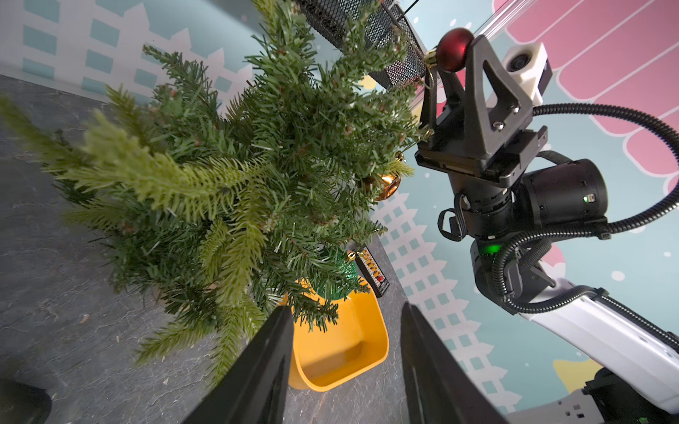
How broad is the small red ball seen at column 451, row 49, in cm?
2.1 cm.
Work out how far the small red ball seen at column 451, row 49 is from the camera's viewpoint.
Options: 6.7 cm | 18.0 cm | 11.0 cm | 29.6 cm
18.0 cm
